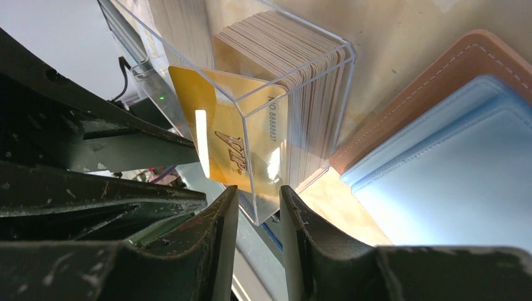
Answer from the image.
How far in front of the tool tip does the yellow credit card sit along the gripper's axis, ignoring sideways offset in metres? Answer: Around 0.012 m forward.
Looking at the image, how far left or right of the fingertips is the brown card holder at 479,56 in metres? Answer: Probably 0.069 m right.
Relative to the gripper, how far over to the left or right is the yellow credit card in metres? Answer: Maybe 0.016 m left.
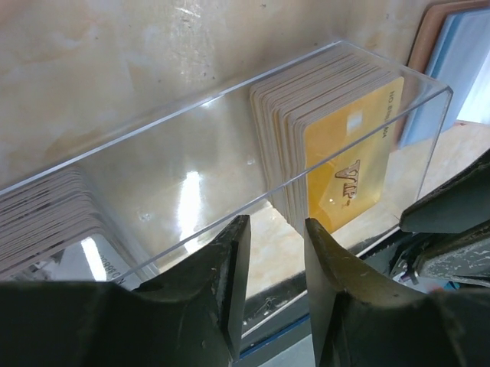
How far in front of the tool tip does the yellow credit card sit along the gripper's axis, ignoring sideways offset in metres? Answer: Around 0.025 m forward.
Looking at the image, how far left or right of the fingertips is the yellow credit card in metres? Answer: Probably 0.035 m right.
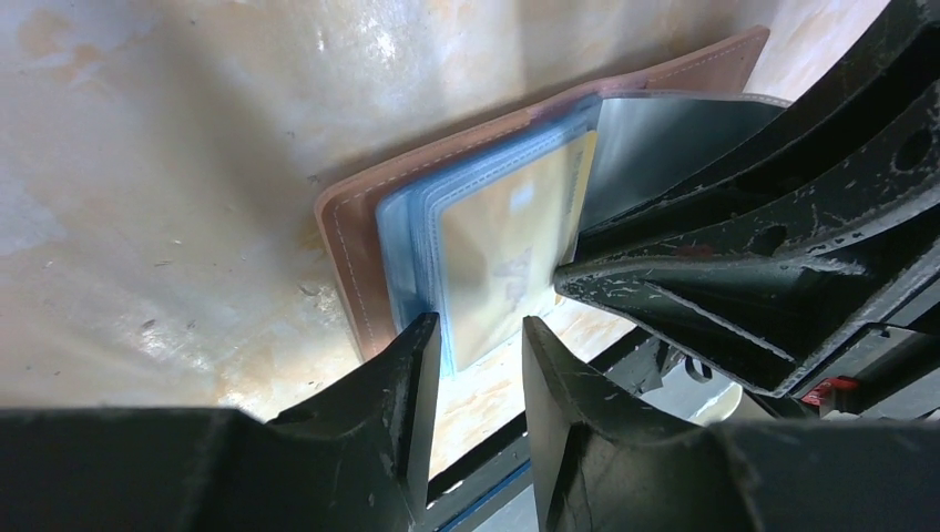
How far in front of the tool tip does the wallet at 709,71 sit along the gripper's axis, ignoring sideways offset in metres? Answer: Around 0.072 m forward.
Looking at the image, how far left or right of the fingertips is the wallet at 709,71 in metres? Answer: Probably 0.078 m right.
